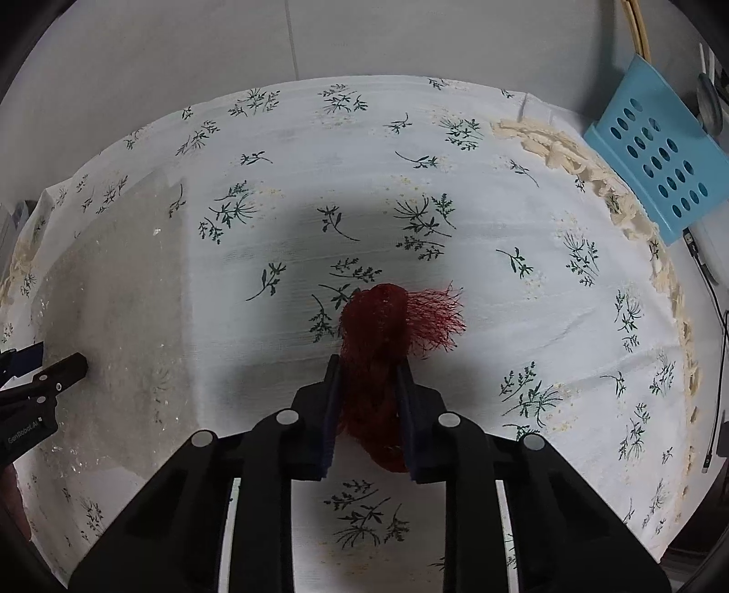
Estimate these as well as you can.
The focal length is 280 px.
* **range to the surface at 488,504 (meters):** 0.046
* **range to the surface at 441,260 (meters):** 0.147
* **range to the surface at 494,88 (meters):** 0.209
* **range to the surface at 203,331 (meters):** 0.131
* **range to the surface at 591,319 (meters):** 0.137
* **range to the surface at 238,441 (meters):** 0.071
